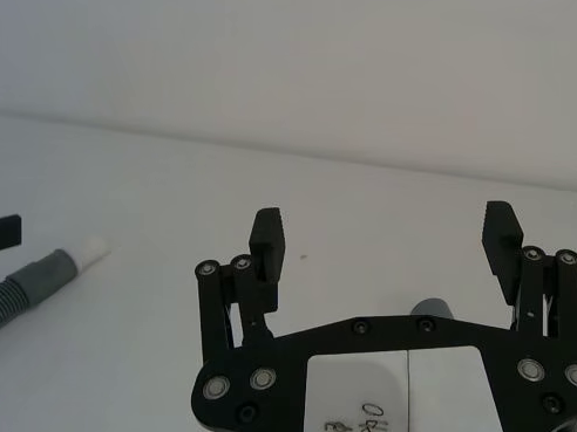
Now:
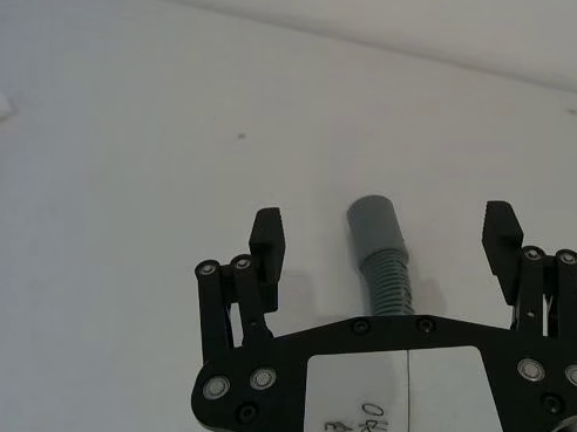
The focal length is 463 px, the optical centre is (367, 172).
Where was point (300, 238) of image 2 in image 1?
hidden
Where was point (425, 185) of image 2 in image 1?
[457, 285]
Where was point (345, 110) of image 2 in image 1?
[376, 224]
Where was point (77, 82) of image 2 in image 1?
[141, 220]
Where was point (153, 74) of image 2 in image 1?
[204, 207]
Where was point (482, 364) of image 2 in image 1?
on the gripper
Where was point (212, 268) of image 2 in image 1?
on the gripper
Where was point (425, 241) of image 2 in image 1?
hidden
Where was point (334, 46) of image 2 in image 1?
[357, 168]
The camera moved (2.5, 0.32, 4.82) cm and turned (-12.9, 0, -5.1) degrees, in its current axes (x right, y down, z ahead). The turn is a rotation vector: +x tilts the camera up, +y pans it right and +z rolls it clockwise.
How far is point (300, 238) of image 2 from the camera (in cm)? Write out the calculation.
Same point in image 1: hidden, so can't triangulate
Estimated depth ~ 27.9 cm
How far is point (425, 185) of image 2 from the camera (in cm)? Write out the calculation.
Same point in image 1: (457, 285)
Lens distortion: small
Corrected for the turn = (457, 285) rotated by (12.9, 0, 5.1) degrees = (449, 186)
Disparity in x = 449 - 425 = 24 px
Pixels from centre = 449 - 367 = 82 px
Depth = (focal length * move right - pixels from centre * move ahead) / disparity = (463 * 2.5 - 82 * 4.82) / 24 = (1157.5 - 395.24) / 24 = 762.26 / 24 = 31.8 cm
